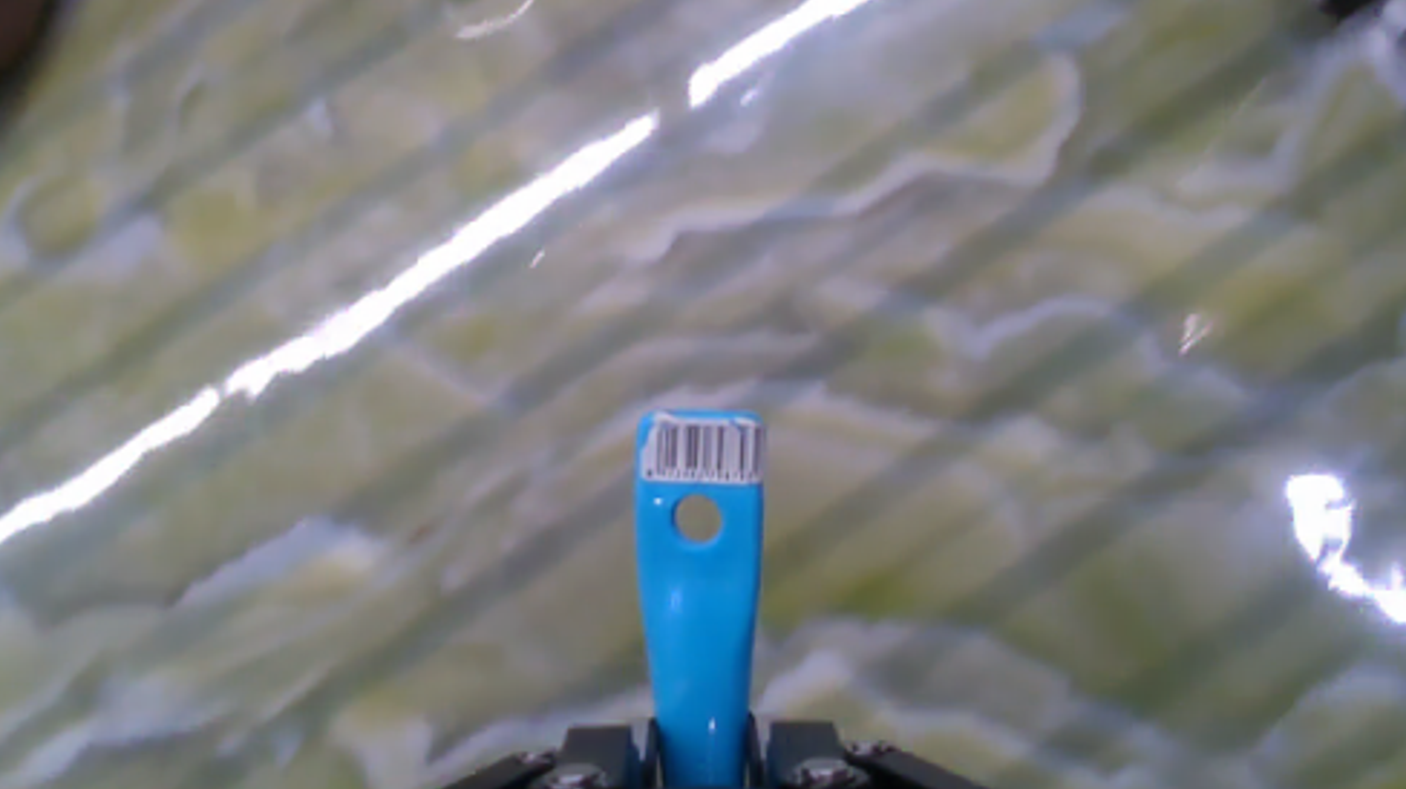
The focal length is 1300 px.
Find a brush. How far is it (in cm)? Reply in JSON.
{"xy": [695, 583], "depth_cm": 15.8}
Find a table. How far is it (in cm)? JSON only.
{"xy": [1096, 453], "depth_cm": 35.0}
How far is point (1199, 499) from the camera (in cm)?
34.5
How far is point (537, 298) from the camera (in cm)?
37.7
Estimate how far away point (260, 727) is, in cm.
35.7
